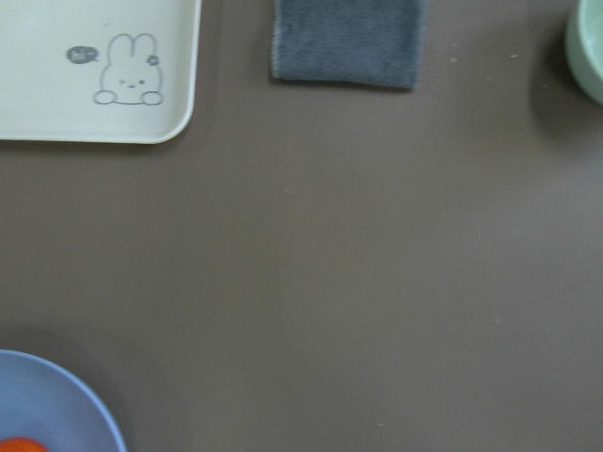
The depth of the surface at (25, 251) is 37.3 cm.
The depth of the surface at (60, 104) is 38.0 cm.
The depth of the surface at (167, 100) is 37.5 cm.
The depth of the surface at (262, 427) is 35.2 cm.
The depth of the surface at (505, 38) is 36.6 cm.
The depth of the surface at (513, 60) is 36.4 cm.
